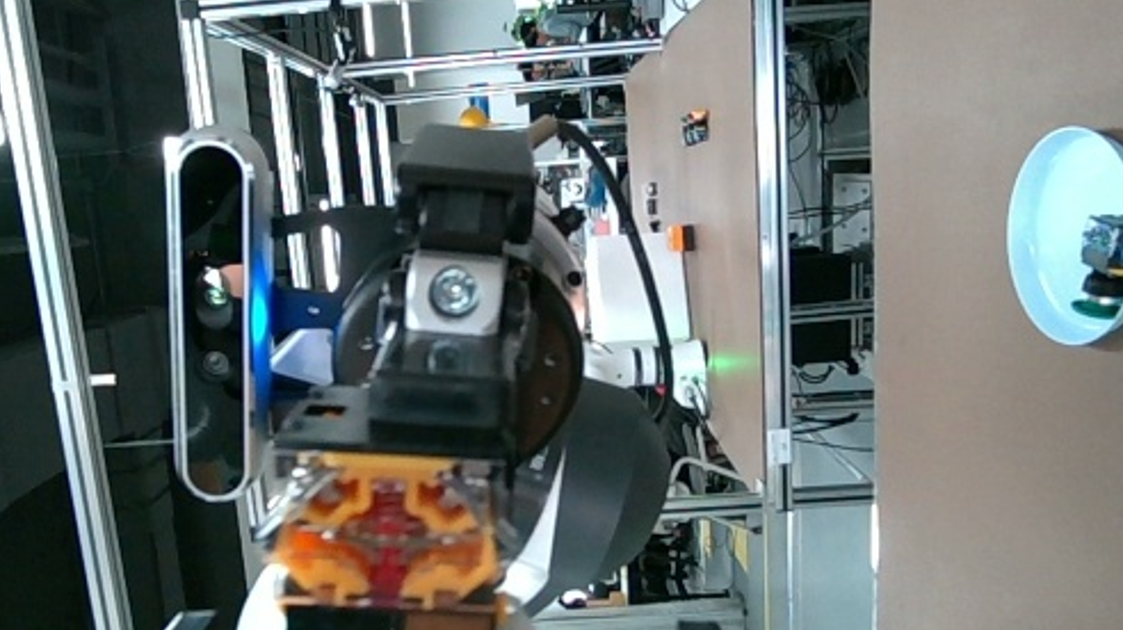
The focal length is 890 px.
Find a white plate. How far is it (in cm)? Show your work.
Pixel: (1078, 174)
Endpoints: (1083, 128), (1083, 343)
Apparent size = 343 - 128 = 215 px
True size: about 17.9 cm
Distance from the camera = focal length * true size / apparent size = 890 * 17.9 / 215 = 74.1 cm
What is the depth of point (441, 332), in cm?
21.0
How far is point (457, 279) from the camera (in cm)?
21.9
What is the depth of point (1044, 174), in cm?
78.9
